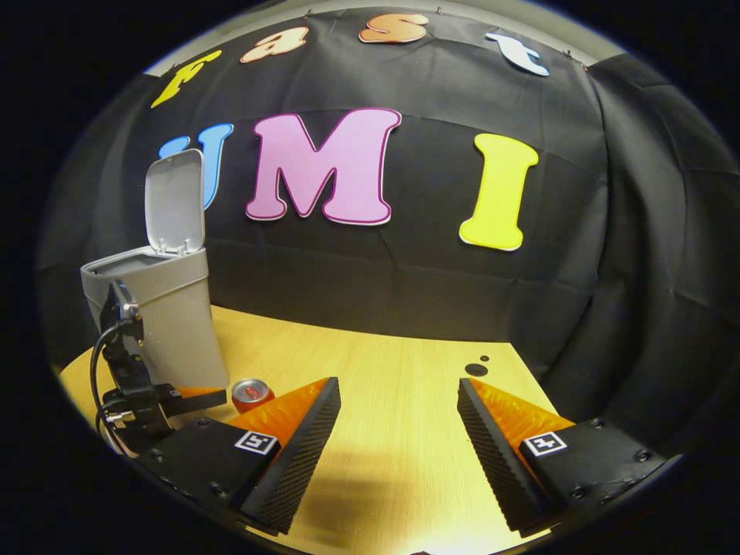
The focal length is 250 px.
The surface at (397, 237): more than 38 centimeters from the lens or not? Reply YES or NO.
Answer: YES
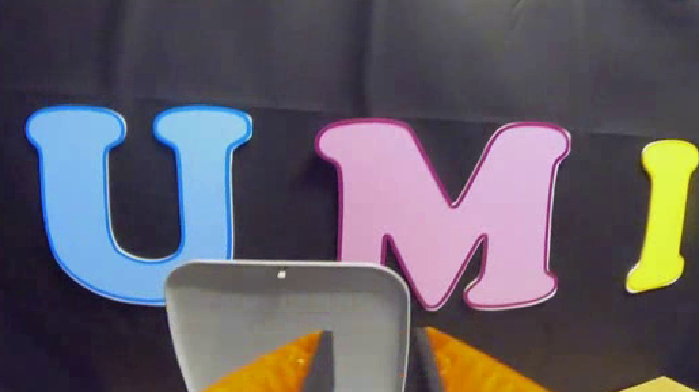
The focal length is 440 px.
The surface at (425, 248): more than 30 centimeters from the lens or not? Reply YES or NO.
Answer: YES
